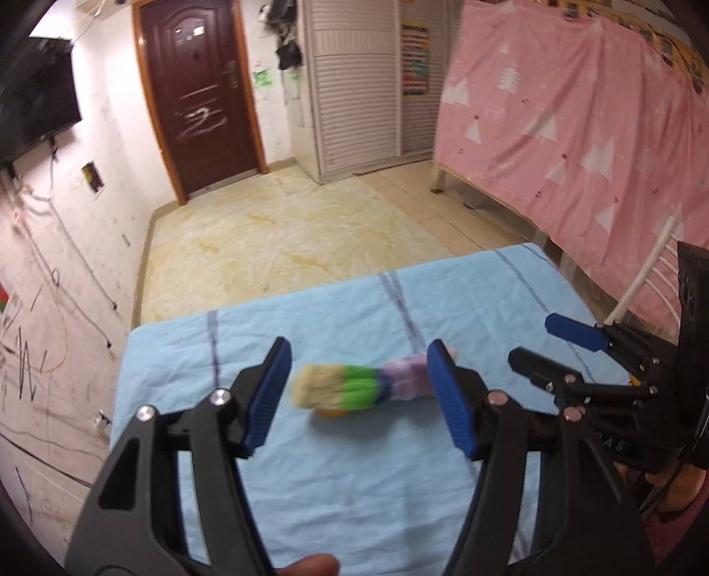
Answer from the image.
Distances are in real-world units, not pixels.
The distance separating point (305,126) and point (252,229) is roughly 88 centimeters.
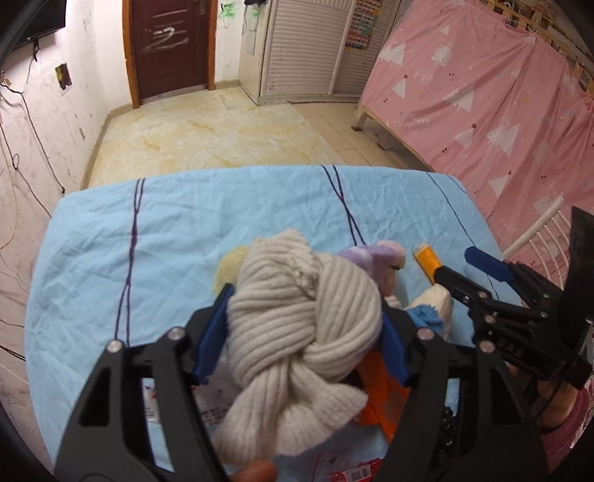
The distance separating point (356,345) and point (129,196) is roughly 23 centimeters.
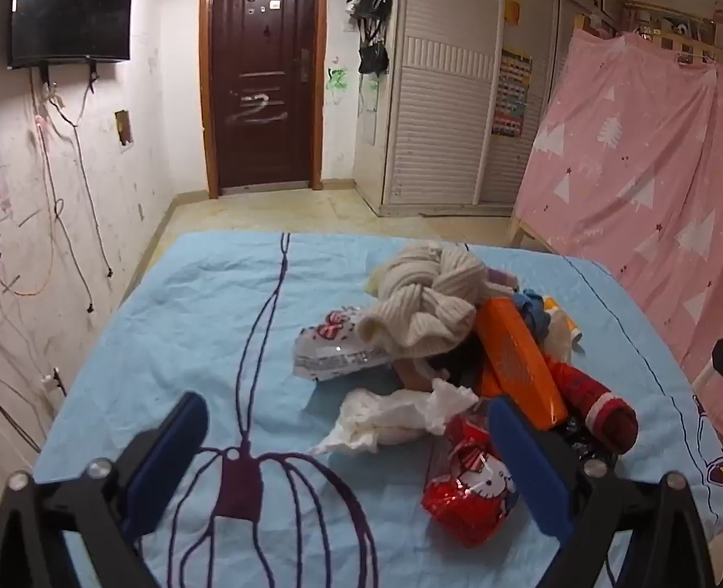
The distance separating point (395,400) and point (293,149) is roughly 258 centimeters.
